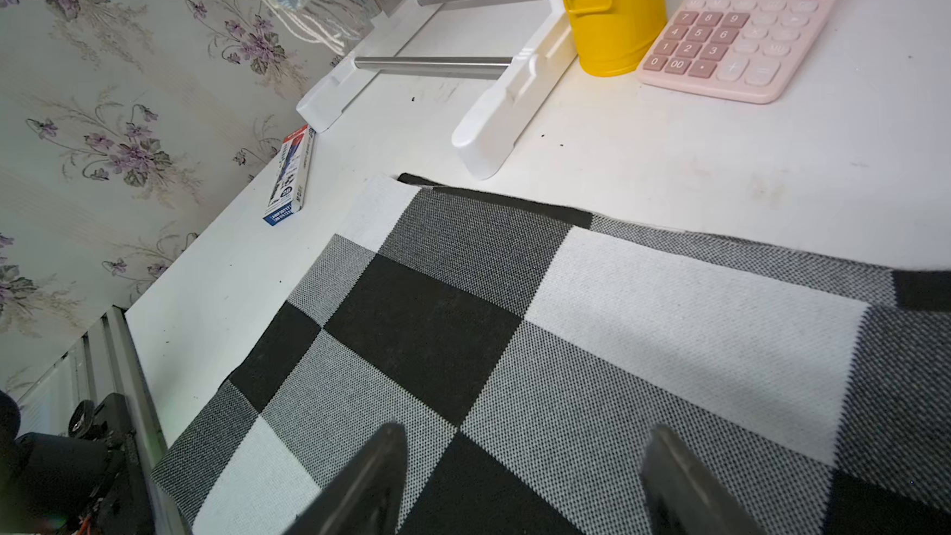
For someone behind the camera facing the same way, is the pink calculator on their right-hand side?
yes
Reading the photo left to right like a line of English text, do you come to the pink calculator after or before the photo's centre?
after
